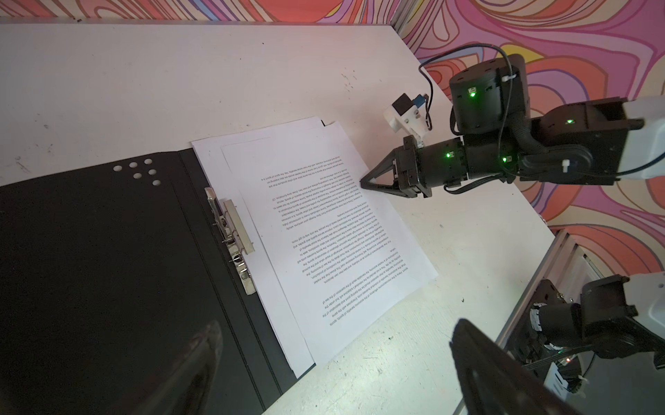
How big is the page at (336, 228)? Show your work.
Real size ≈ 29.8 cm
Edge pixels: (294, 133), (376, 319)
Size in pixels = √((376 - 294)² + (319 - 133)²) = 203 px
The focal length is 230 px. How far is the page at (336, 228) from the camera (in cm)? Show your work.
Distance from the camera = focal length × real size / size in pixels = 230 × 29.8 / 203 = 33.8 cm
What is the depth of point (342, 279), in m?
0.324
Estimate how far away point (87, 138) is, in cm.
28.0
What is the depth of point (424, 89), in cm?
62.1
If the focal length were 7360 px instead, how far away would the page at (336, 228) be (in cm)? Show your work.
Distance from the camera = focal length × real size / size in pixels = 7360 × 29.8 / 203 = 1080.4 cm
